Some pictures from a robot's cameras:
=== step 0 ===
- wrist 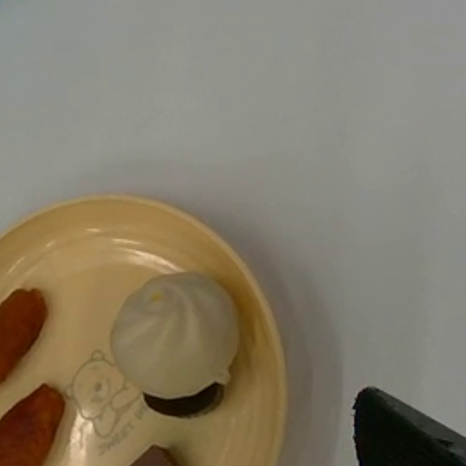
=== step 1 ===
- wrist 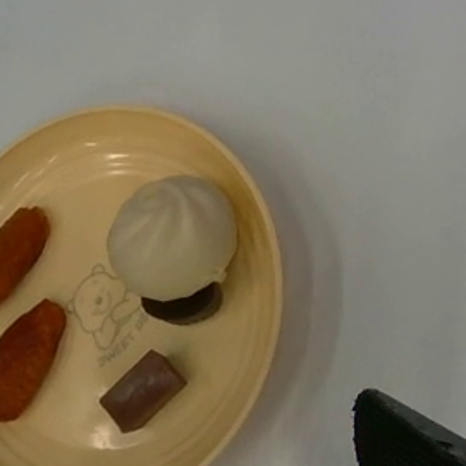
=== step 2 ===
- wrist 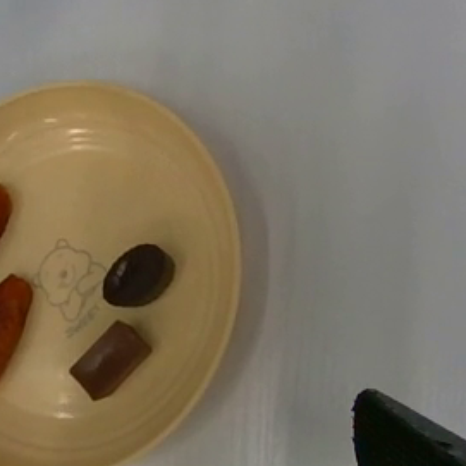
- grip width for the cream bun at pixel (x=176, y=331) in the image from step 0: 5.6 cm
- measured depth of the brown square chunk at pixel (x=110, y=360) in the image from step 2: 31.5 cm
